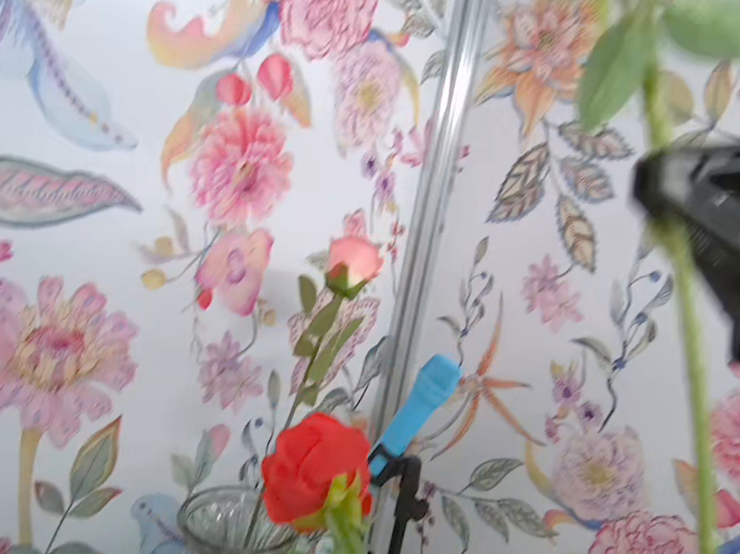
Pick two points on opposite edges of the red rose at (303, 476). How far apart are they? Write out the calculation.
Real size ~ 7.4 cm
Opposite edges: (267, 511), (356, 427)
Apparent size = sqrt((356 - 267)**2 + (511 - 427)**2) = 122 px
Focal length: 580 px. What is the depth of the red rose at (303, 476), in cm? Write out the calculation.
Depth = focal length * real size / apparent size = 580 * 7.4 / 122 = 35.2 cm
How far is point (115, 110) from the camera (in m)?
0.517
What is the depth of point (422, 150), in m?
0.847
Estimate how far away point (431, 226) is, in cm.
87.1
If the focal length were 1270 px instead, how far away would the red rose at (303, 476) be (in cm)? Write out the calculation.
Depth = focal length * real size / apparent size = 1270 * 7.4 / 122 = 77.0 cm
